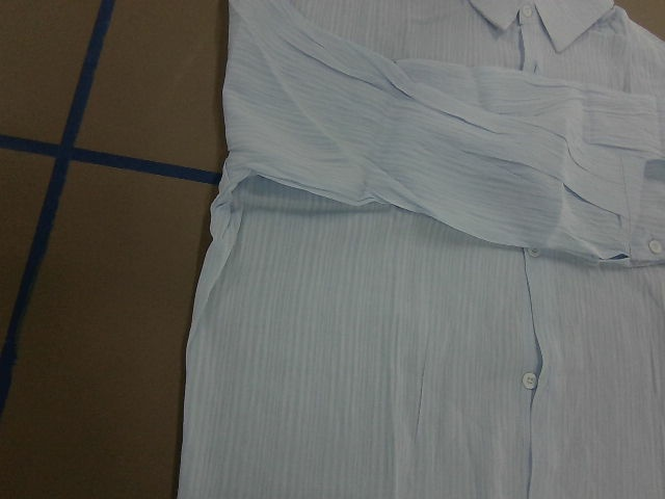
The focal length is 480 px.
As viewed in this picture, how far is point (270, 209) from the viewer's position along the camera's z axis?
370mm

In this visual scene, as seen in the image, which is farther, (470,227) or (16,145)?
(470,227)

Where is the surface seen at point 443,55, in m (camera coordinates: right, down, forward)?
(0.103, -0.184, 0.453)

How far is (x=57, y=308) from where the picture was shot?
1.042 feet

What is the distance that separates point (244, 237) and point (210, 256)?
2.9 centimetres

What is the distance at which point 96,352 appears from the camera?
0.32 meters

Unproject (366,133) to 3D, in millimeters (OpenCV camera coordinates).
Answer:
(28, -100, 408)

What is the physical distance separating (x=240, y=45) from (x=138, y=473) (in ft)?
1.08

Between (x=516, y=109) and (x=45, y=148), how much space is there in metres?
0.40

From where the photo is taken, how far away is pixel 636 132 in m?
0.48

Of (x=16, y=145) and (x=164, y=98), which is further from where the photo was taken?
(x=164, y=98)

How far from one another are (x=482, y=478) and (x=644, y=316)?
211 millimetres

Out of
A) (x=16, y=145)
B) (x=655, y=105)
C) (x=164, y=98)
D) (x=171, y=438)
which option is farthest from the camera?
(x=655, y=105)

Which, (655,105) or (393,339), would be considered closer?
(393,339)

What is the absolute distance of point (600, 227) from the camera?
0.43 meters

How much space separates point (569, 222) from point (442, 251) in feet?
0.40

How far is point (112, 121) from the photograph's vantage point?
0.36 meters

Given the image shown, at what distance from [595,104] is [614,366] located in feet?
0.84

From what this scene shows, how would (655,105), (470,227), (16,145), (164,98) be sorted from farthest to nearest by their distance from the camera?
1. (655,105)
2. (470,227)
3. (164,98)
4. (16,145)

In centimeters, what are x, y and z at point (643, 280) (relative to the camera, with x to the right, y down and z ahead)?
(28.1, 2.5, 43.6)

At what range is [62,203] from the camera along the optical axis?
336 mm

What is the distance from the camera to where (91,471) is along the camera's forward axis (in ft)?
0.98

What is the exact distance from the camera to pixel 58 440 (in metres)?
0.30
